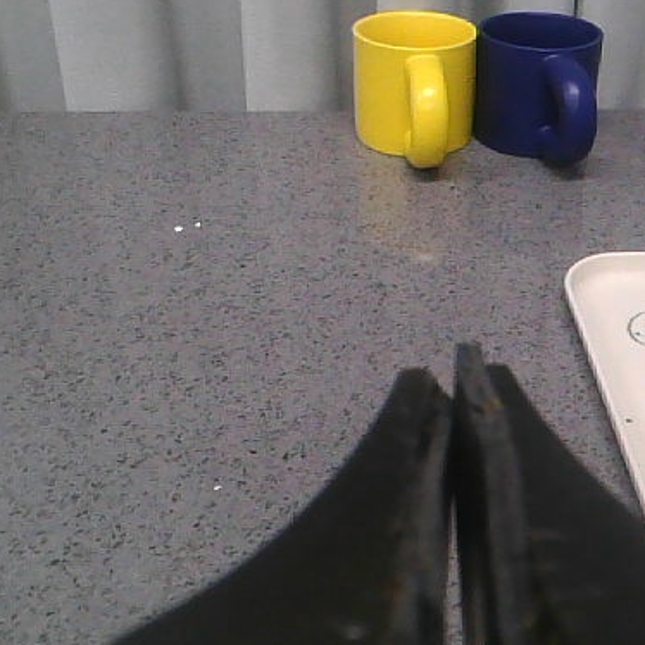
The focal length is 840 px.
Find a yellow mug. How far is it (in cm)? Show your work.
Position in the image: (411, 54)
Edges: (354, 89), (473, 89)
Apparent span = 473 - 354 = 119 px
Actual span ~ 8.4 cm
Depth = focal length * actual span / apparent span = 840 * 8.4 / 119 = 59.3 cm
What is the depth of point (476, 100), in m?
0.61
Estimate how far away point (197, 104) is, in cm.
69.1
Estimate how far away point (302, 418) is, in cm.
36.9
